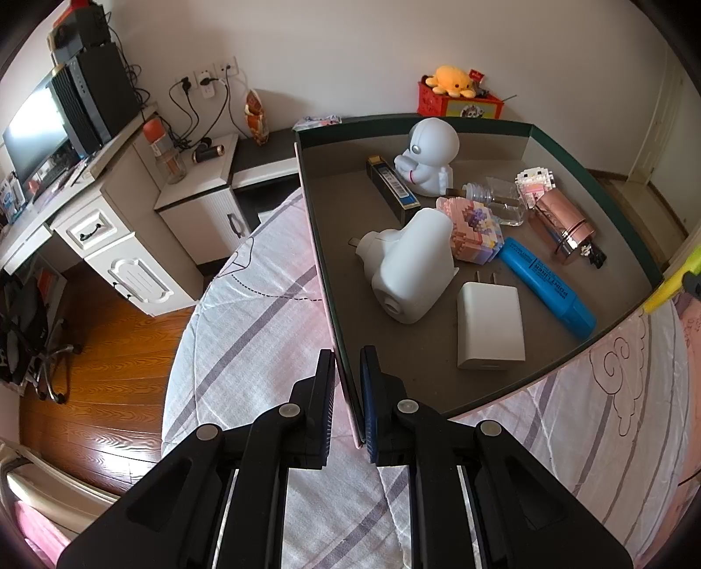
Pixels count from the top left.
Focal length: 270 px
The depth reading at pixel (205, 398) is 14.7 cm.
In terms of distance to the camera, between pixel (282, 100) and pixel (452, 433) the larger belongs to pixel (282, 100).
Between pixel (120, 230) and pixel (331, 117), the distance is 89.5 cm.
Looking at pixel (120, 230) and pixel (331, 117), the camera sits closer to pixel (120, 230).
